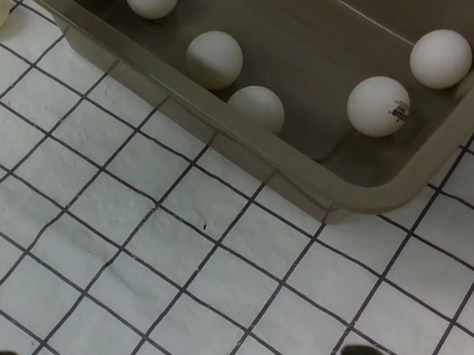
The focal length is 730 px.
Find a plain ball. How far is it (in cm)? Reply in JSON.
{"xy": [443, 55], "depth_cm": 50.0}
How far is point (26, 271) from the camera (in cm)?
46.0
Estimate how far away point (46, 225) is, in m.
0.475
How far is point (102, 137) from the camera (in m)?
0.506
